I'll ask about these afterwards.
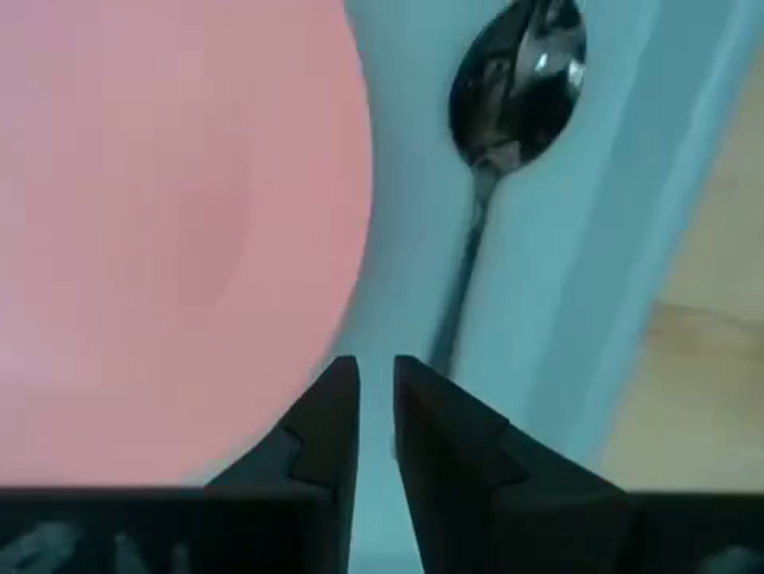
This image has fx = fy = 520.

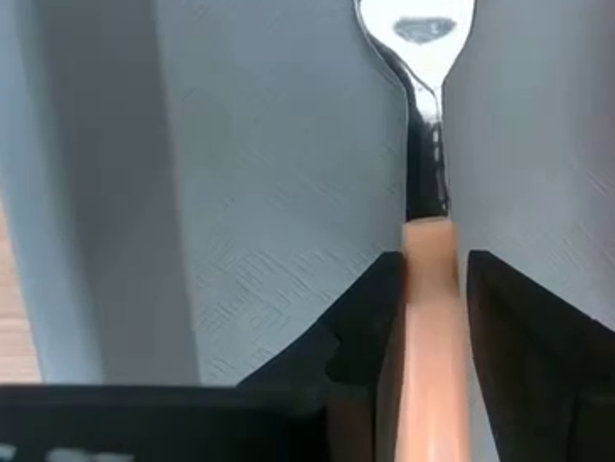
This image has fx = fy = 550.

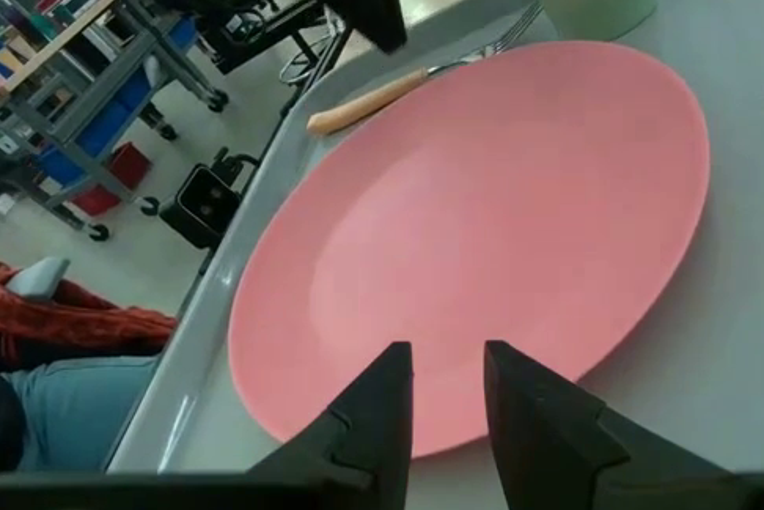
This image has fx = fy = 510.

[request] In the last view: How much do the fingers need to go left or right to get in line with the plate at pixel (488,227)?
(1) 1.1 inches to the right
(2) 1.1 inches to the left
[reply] (1) 1.1 inches to the right
